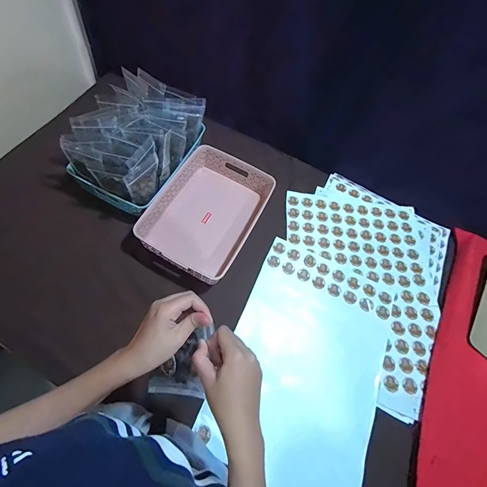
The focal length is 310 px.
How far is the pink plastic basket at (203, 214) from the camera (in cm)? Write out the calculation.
Edge pixels: (235, 157), (171, 264)
Physical size ≈ 31.1 cm
Size in pixels = √((235 - 171)² + (264 - 157)²) = 125 px
Depth = focal length × physical size / size in pixels = 310 × 31.1 / 125 = 77.1 cm
